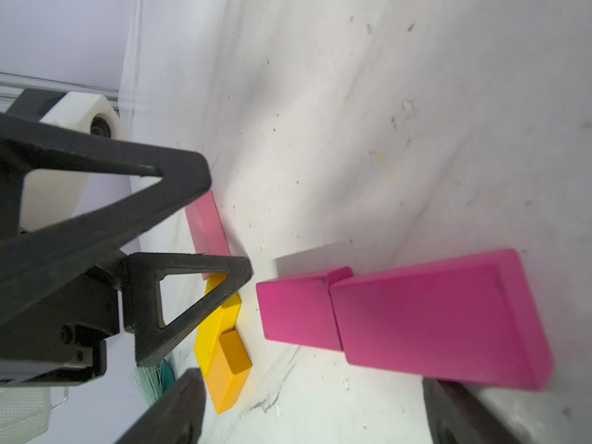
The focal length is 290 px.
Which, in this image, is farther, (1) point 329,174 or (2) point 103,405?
(2) point 103,405

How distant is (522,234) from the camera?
0.235 feet

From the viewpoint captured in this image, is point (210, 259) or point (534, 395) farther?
point (210, 259)

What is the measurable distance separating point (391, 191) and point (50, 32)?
589 millimetres

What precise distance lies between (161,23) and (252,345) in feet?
1.004

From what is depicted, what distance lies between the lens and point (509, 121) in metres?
0.071

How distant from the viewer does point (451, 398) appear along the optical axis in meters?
0.075

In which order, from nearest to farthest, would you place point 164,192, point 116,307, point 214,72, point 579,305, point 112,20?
point 579,305 < point 164,192 < point 116,307 < point 214,72 < point 112,20

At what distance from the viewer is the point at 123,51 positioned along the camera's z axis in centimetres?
50.0

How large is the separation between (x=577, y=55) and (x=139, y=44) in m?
0.467

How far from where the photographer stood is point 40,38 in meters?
0.454

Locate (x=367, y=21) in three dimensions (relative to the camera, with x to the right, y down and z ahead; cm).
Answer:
(2.6, -6.7, 10.1)

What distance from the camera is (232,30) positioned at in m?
0.181

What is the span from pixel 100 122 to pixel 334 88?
152 mm

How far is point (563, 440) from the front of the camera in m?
0.069

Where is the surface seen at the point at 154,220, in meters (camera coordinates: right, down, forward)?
(-0.048, -0.001, 0.101)

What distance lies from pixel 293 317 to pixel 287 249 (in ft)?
0.118

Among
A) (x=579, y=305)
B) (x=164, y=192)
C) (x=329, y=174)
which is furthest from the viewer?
(x=329, y=174)

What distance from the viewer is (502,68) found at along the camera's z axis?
0.232 feet

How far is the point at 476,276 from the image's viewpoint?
0.226 ft

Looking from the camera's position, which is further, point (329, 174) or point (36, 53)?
point (36, 53)

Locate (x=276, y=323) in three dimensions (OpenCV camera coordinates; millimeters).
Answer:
(-9, 48, 146)

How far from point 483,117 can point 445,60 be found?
0.020 metres
